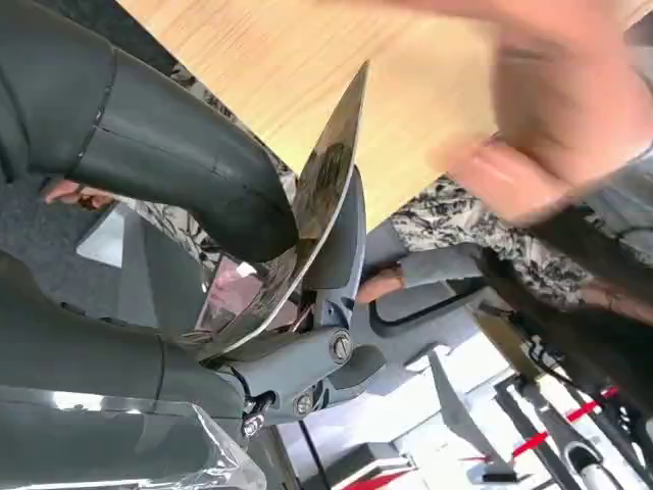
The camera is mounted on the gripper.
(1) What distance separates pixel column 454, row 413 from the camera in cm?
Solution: 324.2
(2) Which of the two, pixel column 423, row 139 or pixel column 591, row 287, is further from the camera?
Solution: pixel column 591, row 287
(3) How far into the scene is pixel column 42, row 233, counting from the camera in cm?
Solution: 118.7
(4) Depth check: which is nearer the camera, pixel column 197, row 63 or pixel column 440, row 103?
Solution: pixel column 197, row 63
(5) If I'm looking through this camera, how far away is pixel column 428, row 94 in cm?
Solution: 45.3
